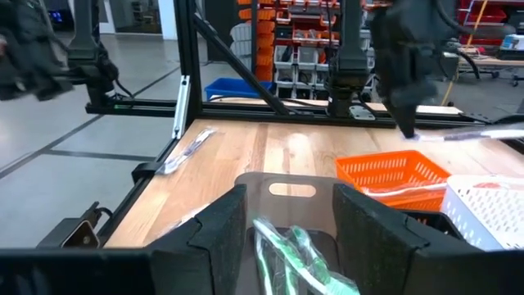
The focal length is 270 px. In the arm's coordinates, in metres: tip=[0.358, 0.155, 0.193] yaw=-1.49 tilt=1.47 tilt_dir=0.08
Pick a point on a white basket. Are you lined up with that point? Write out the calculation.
White basket: at (483, 207)
Going straight down, the gripper lands: below the image
Error right in the image ≈ 0.267 m
Error up in the image ≈ 0.175 m
Image right, in the arm's axes = (cos(yaw), sin(yaw)) = (cos(-1.49), sin(-1.49)) = (0.081, -0.997)
Image up, in the arm's axes = (-sin(yaw), cos(yaw)) = (0.997, 0.081)
Move = error right × image right + error up × image up = 0.267 × (0.081, -0.997) + 0.175 × (0.997, 0.081) = (0.196, -0.252) m
Target = tip + move = (0.358, 0.155) + (0.196, -0.252) = (0.554, -0.097) m
Length of the move = √(0.196² + (-0.252)²) = 0.319 m
Lined up (within 0.02 m)? 0.319 ≥ 0.02, so no
